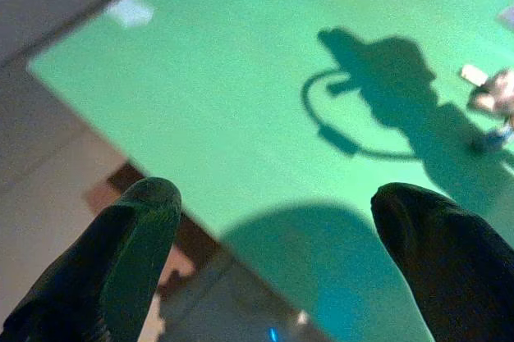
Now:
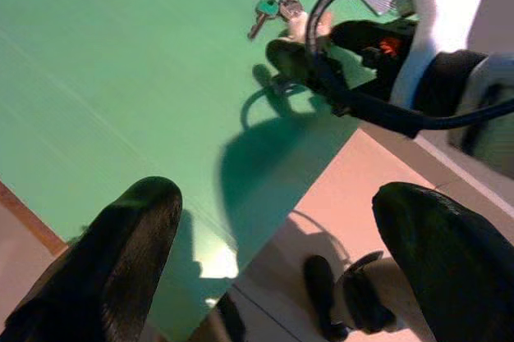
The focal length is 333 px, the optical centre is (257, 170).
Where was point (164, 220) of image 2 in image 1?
on the gripper
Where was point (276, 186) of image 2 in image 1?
hidden
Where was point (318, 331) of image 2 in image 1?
out of view
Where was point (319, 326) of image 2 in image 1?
out of view
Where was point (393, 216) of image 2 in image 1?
on the gripper
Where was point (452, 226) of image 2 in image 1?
on the gripper
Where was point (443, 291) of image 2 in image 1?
on the gripper
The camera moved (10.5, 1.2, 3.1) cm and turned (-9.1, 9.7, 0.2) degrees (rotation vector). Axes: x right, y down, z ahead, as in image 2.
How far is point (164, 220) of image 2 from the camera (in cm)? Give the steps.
In image 1: it moves with the camera, so can't triangulate
Depth by eye ≈ 9.0 cm
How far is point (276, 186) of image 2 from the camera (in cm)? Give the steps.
In image 1: hidden, so can't triangulate
Depth by eye ≈ 25.1 cm
